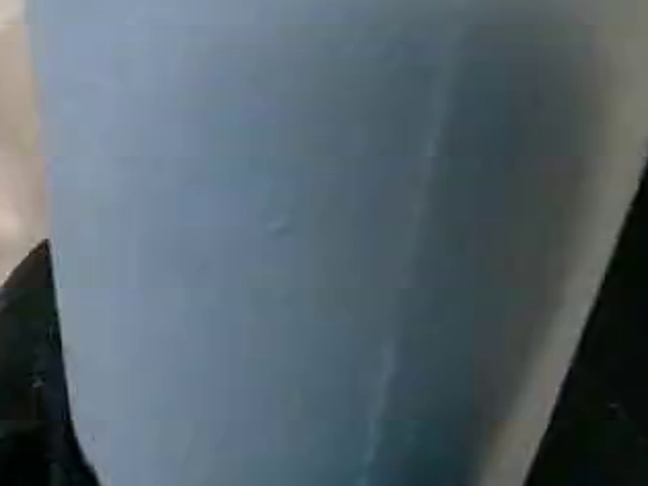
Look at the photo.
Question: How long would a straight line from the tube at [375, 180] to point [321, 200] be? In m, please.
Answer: 0.003 meters

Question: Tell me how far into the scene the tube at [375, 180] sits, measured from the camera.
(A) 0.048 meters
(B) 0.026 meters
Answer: A

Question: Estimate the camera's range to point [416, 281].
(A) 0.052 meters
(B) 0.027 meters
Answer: A

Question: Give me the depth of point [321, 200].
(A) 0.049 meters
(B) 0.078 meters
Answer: A

